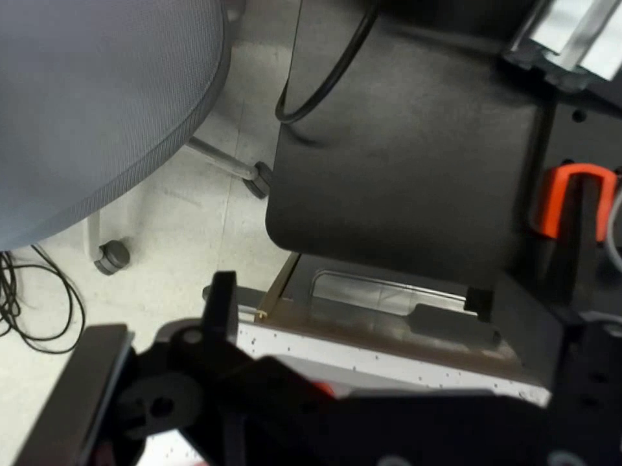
Where in the image do you see a black board, and how far from the camera (in inches)? Don't guess: give absent if it isn't shown.
<403, 167>, 10.0 inches
Is point <423, 407> in excess of 2 inches from the lens? (yes/no)
Yes.
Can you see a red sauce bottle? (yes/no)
No.
depth check: point <427, 23> vs point <171, 308>, which is farther
Point <171, 308>.
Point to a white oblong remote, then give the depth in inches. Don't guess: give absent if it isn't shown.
absent
What's the extra depth of point <17, 305> beyond the grey chair at <41, 110>? Don't guess: give absent if it isn't shown.
~22.1 inches.
